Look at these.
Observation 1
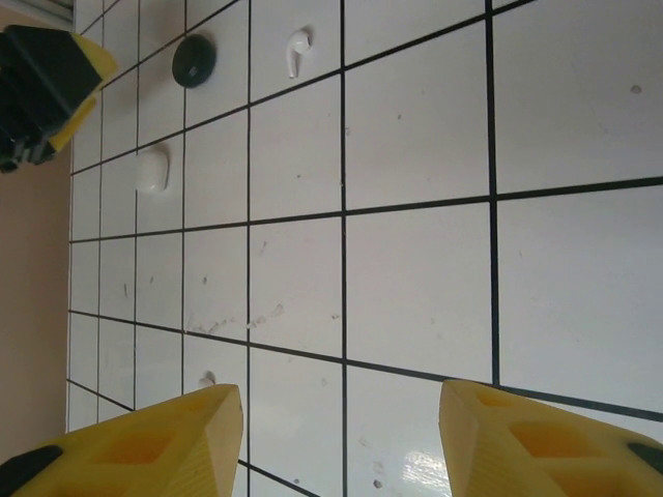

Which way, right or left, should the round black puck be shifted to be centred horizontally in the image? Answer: right
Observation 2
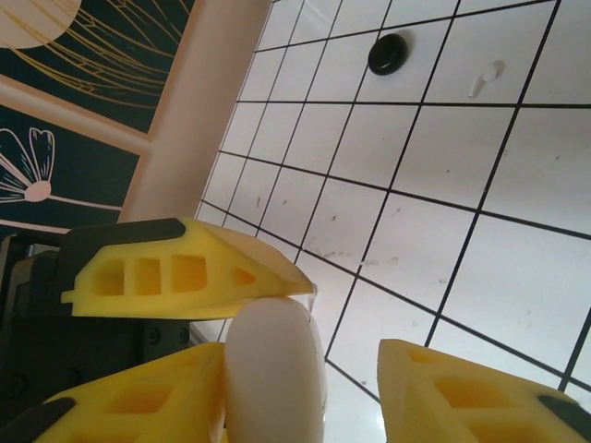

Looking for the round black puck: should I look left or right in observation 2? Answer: right
